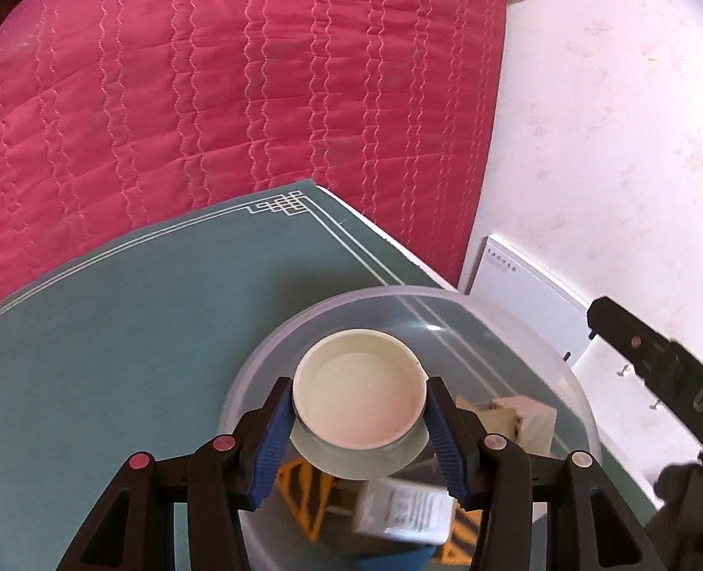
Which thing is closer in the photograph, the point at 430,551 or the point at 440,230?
the point at 430,551

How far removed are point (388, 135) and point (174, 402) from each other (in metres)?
0.526

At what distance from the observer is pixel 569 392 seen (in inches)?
6.23

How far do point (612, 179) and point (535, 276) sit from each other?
0.341 metres

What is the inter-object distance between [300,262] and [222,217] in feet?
0.514

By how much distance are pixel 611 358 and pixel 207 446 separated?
0.858m

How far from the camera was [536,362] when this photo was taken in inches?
7.57

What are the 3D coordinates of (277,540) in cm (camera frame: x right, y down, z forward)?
(-3.6, 11.8, 10.3)

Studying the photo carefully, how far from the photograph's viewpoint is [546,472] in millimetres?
61

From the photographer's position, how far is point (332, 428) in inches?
4.14

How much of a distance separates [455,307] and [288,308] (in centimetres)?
13.7

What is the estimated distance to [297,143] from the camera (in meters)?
0.440

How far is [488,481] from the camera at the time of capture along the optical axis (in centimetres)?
6.3

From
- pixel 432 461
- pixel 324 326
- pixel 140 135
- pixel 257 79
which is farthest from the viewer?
pixel 257 79

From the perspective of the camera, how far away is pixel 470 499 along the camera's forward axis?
6.0 cm

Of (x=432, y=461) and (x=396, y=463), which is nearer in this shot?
(x=396, y=463)

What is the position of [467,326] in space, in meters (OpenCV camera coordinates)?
(0.093, 0.033, 0.232)

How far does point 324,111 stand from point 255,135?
117 mm

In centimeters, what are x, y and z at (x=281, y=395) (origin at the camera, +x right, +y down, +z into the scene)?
(-2.6, 3.9, 10.4)

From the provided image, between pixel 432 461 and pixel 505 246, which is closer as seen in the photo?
pixel 432 461

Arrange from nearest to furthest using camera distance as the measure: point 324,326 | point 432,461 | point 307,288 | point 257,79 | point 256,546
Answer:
point 256,546 → point 432,461 → point 324,326 → point 307,288 → point 257,79

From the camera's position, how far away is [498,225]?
0.780 meters

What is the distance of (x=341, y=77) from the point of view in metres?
0.406
